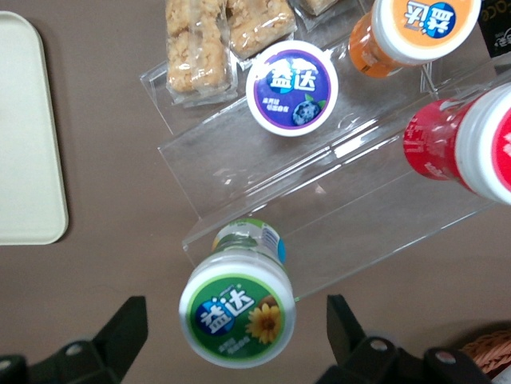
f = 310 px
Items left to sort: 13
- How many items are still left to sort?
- There are 13 items left to sort.
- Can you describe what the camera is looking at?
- Several plastic bottles with colorful round lid labels sit on and around a clear stepped display stand on a brown surface. Some wrapped snacks are near the top, and part of a pale tray shows on the left. Two black gripper fingers reach in from the bottom.
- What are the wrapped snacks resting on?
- The clear plastic stand
- how wide would u say the blue-lidded gum at (292, 86) is
(in centimetres)
- Something like 5.4 cm.
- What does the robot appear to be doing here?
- Reaching to pick up a bottle
